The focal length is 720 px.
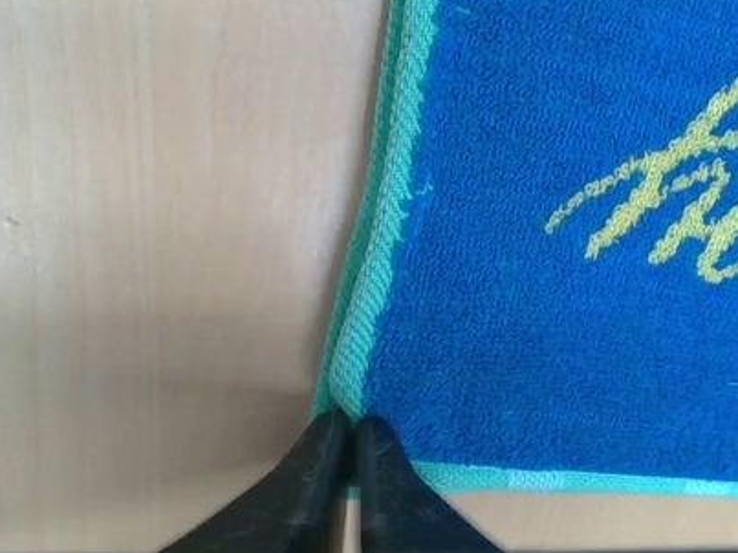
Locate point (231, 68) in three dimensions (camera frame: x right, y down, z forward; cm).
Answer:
(-2.3, -3.5, 12.5)

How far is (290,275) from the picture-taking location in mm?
140

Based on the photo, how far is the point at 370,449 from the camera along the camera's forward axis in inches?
4.55

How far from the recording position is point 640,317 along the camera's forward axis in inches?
6.01

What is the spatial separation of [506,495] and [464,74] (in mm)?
98

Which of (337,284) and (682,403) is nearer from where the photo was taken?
(337,284)

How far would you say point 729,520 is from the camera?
0.634 ft

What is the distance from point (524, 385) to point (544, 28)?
0.07 meters

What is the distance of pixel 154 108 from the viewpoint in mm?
124

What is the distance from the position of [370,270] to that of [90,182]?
0.169ft

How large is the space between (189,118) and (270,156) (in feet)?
0.05

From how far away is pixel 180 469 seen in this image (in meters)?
0.15

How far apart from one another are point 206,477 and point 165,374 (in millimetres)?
27

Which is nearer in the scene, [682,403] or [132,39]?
[132,39]

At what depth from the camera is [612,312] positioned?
0.494ft

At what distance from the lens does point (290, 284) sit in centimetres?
14.1

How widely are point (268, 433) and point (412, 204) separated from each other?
58mm

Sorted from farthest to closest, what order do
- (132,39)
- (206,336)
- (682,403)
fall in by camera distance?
(682,403)
(206,336)
(132,39)

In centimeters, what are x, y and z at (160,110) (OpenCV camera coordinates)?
(-3.5, -2.8, 12.4)

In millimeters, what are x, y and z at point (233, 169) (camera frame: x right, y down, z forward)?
(-24, -19, 131)

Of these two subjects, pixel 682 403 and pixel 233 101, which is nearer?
pixel 233 101

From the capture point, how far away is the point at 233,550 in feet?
0.25

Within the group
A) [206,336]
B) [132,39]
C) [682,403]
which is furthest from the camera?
[682,403]
